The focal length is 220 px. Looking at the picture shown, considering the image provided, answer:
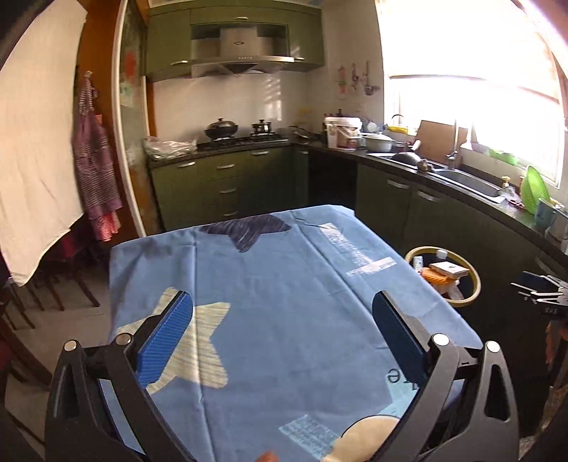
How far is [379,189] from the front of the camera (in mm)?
1057

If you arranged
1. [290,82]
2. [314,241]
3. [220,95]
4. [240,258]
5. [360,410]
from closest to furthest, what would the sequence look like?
[360,410] < [240,258] < [314,241] < [220,95] < [290,82]

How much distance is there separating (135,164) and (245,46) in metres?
1.49

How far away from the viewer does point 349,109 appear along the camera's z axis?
5.876 ft

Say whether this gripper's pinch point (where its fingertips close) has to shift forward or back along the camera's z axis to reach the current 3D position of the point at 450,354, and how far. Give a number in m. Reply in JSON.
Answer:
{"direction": "back", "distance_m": 0.079}

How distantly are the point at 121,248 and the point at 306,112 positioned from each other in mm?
2490

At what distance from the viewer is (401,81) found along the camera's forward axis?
1239mm

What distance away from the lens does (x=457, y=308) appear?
1.122ft

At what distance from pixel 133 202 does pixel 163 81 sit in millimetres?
1513

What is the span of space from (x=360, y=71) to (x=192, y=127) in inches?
68.96

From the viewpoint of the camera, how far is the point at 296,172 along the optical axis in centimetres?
198.3

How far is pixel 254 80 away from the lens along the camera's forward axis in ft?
6.43

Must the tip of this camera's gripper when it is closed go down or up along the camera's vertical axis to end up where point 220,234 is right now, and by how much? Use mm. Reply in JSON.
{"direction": "up", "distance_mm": 30}

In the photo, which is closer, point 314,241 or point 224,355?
point 224,355

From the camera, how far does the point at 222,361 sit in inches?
9.76

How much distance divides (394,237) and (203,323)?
1.01 metres

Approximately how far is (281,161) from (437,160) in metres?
1.33

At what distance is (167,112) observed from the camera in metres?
1.79

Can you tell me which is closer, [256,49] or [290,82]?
[256,49]

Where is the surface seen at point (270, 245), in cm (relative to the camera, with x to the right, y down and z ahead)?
(-2.6, 2.8, 50.0)

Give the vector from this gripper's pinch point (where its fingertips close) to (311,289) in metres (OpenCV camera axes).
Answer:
(0.051, 0.064, 0.238)

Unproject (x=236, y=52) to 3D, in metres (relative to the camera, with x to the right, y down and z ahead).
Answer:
(-0.425, -1.698, 1.499)

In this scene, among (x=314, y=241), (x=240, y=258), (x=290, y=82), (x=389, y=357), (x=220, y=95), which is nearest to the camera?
(x=389, y=357)

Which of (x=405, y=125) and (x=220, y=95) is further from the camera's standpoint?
(x=220, y=95)

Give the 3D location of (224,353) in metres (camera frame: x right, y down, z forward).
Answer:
(-0.079, 0.166, 0.260)

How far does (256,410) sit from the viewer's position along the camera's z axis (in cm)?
18.8

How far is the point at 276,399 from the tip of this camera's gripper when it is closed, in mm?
175
